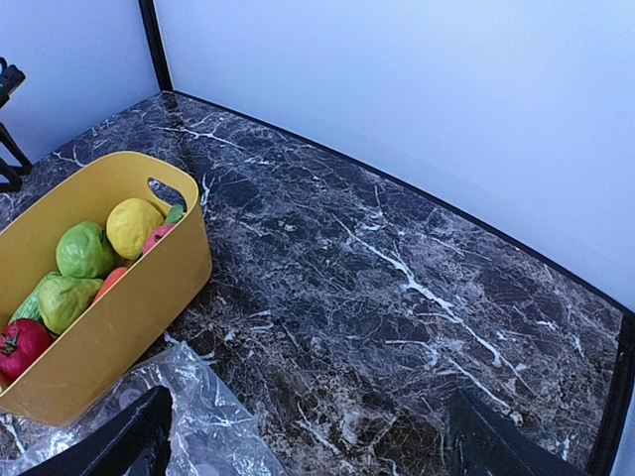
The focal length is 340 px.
Would a gripper entering from the left border of the photo reach the lemon sooner than one entering from the right border?
yes
From the camera's point of view, which way should the gripper move to reach the lemon, right or left?
left
